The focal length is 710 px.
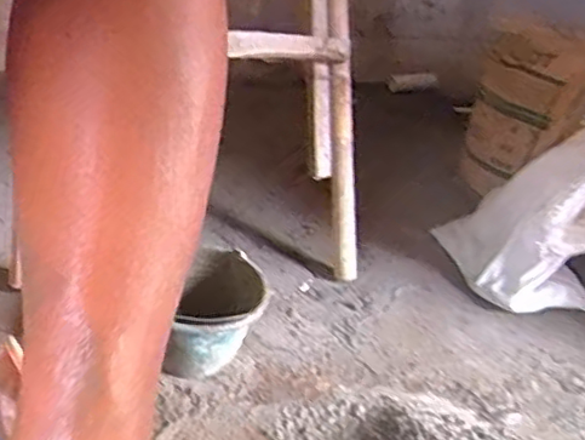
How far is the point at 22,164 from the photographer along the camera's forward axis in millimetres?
270

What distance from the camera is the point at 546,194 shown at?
1332 mm

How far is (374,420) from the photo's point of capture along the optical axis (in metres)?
1.167

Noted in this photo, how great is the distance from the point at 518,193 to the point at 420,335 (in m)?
0.352

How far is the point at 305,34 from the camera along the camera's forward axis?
1.376 m

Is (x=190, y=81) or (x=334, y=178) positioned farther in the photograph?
(x=334, y=178)

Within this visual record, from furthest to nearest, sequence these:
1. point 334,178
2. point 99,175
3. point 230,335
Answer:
point 334,178 → point 230,335 → point 99,175

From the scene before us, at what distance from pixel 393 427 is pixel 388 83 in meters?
1.346

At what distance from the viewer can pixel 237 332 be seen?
118.1cm

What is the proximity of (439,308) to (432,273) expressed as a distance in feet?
0.430

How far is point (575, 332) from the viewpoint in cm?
136.1

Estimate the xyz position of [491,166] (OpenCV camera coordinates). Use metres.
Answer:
(0.449, -0.121, 1.589)

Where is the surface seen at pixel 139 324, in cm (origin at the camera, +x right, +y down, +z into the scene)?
(-5.5, 3.7, 25.5)

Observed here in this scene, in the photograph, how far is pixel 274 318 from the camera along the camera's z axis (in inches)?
54.37

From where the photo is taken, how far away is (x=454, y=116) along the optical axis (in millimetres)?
2042

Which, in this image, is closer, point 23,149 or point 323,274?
point 23,149

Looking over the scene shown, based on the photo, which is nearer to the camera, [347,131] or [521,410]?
[521,410]

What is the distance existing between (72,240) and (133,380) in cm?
5.5

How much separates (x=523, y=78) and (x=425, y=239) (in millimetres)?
412

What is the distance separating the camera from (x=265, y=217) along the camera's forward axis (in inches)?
67.22

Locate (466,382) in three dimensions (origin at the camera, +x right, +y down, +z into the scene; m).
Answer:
(0.310, 0.288, 1.252)

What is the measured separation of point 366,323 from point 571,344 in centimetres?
38.9

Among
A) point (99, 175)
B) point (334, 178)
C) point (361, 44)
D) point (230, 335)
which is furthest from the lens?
point (361, 44)
